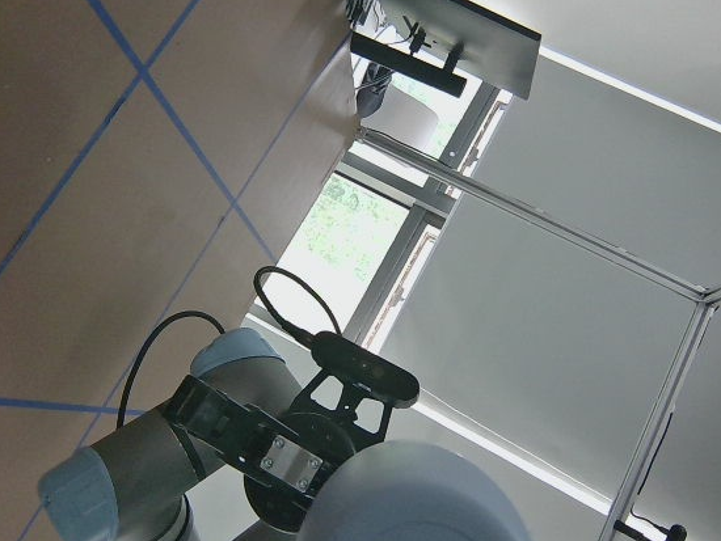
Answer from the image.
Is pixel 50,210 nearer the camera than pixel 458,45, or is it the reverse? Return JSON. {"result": "pixel 50,210"}
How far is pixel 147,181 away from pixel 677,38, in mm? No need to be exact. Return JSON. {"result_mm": 2077}
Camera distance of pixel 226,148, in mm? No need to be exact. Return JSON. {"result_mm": 931}
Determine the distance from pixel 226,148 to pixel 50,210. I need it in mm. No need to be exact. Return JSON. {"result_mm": 330}
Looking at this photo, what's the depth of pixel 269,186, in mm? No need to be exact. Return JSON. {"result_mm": 1156}
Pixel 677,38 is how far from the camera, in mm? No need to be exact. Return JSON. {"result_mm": 2138}
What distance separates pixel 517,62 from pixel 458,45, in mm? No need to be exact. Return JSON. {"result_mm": 127}
